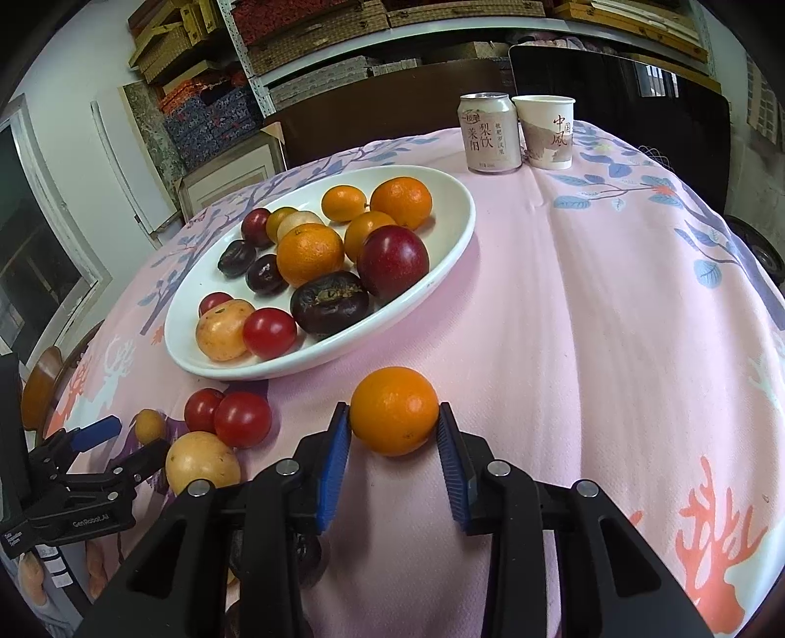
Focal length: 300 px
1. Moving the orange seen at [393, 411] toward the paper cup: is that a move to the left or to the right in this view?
right
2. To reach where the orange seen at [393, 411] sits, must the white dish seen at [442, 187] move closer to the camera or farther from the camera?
closer
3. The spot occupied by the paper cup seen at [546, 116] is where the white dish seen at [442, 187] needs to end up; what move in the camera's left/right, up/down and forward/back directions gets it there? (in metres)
0.117 to the right, 0.107 up, 0.001 forward
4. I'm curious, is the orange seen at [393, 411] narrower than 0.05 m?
yep
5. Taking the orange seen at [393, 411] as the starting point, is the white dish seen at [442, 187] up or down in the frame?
up
